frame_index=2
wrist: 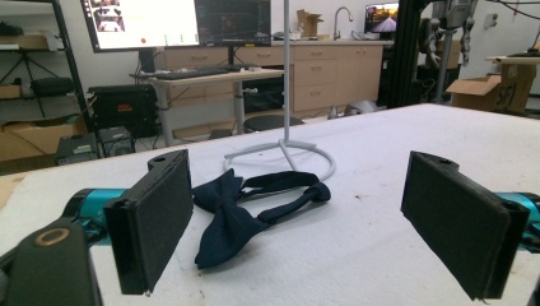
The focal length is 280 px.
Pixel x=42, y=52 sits 7.7 feet from the camera.
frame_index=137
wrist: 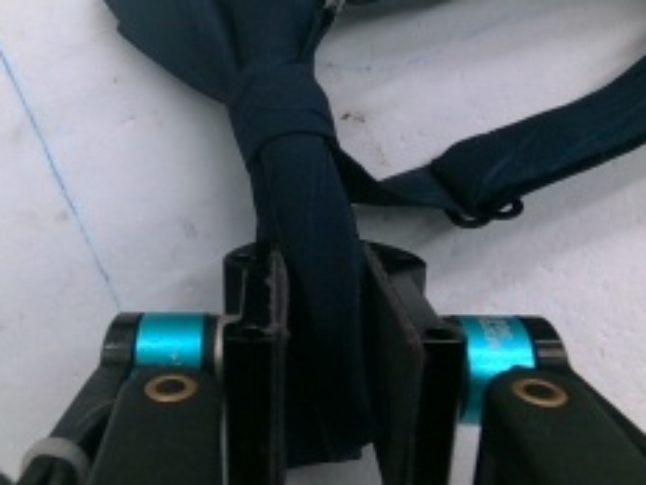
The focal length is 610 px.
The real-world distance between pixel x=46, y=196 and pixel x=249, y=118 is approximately 0.2 feet.
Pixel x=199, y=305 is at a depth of 0.4 feet.
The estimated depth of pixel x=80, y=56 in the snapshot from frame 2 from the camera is 7.9 feet.
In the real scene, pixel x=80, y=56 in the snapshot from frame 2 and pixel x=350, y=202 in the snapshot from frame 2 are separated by 9.6 feet, point to point.
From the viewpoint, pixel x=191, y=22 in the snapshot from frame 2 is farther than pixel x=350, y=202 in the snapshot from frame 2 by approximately 4.5 feet.
